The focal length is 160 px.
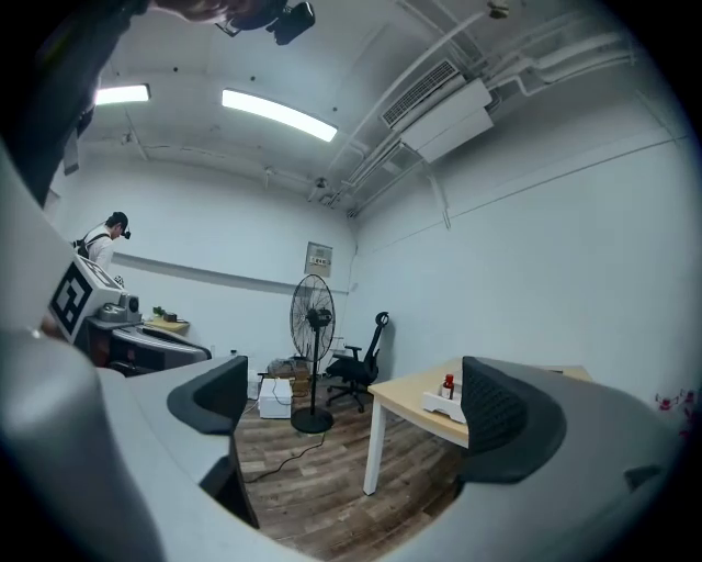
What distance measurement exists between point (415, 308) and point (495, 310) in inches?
32.39

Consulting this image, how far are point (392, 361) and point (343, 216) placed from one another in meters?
2.543

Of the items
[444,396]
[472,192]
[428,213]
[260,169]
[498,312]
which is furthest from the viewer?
[260,169]

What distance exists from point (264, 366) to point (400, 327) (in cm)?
191.1

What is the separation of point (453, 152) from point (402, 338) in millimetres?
2334

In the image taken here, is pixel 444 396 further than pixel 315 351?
No

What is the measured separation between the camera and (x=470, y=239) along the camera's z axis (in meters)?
1.342

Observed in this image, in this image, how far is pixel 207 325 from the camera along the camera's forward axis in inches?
67.56

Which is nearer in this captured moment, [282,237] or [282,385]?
[282,385]

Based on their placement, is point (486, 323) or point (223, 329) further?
point (223, 329)

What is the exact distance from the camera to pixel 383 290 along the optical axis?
7.384 ft

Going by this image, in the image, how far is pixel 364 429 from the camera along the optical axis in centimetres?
118.5

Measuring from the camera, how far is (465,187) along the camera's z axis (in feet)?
4.613

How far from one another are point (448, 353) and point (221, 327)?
8.691 feet

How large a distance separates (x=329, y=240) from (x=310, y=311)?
65.12 inches

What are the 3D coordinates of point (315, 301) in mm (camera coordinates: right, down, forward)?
(-321, 209, 1456)

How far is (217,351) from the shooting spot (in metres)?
1.728

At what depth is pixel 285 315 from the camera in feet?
7.516

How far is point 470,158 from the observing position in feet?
4.426

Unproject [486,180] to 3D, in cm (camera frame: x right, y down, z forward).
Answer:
(131.1, -94.5, 120.9)

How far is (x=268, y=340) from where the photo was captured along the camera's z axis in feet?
6.902

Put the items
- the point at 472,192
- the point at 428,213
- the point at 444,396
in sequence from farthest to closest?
1. the point at 428,213
2. the point at 472,192
3. the point at 444,396

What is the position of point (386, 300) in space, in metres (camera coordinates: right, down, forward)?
(0.469, 0.296, 2.163)
